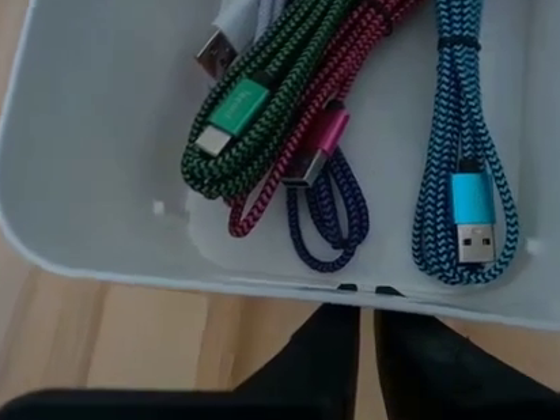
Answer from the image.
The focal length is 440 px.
how far forward along the approach axis is the white bin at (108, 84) relative to the finger tips
(in inches) About 1.4 inches.
how to center the jaws on the white bin? left or right, up or down, how much
(in inches) Left by 2.9 inches / up by 2.1 inches.
